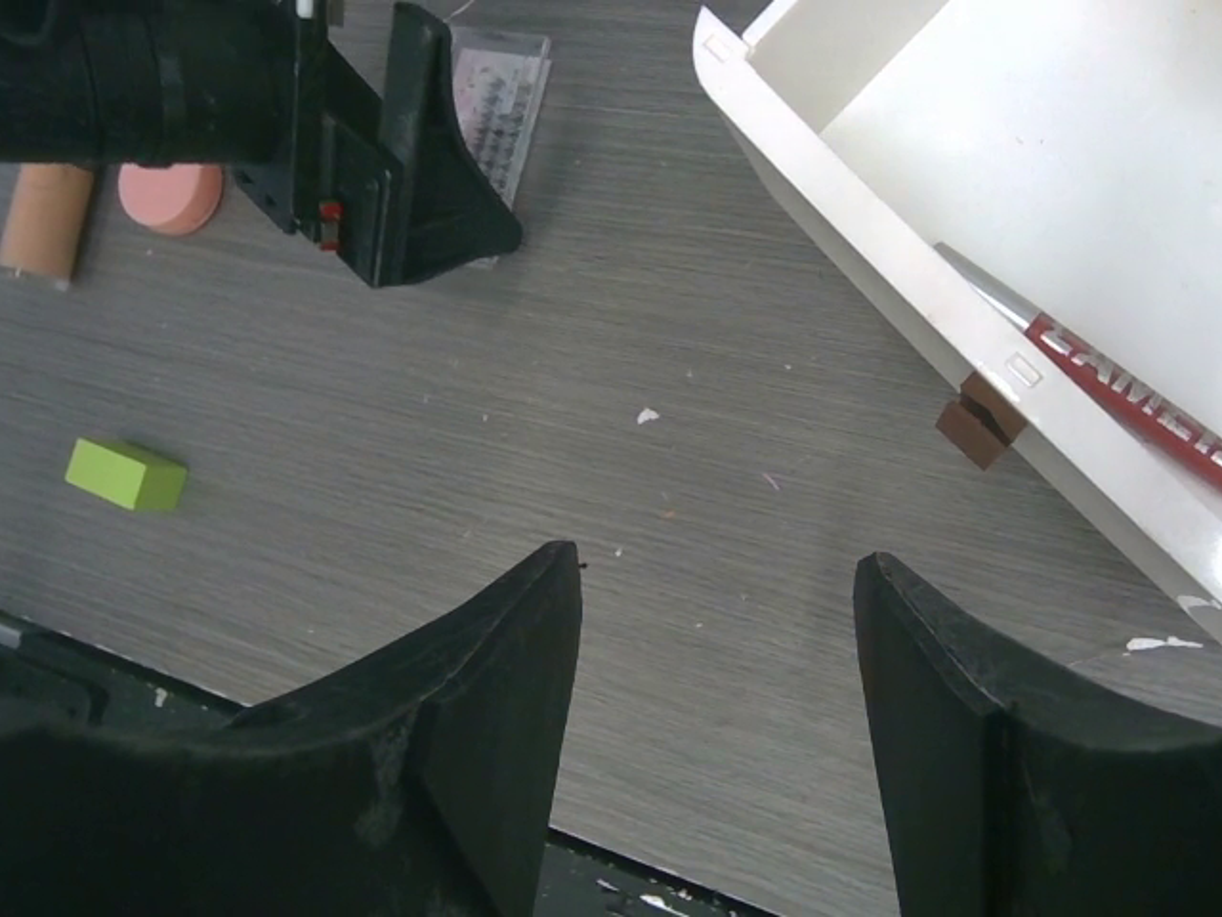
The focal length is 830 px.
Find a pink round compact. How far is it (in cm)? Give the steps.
Position in the image: (170, 195)
Opposite edges: (121, 200), (220, 200)
Apparent size = 220 − 121 = 99 px
Real size ≈ 5.6 cm
Distance from the camera = focal length × real size ÷ apparent size = 830 × 5.6 ÷ 99 = 46.9 cm
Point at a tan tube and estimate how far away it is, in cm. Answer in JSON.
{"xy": [52, 186], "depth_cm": 44.9}
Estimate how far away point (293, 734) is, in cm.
6.6
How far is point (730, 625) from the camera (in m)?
0.360
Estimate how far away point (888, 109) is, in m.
0.276
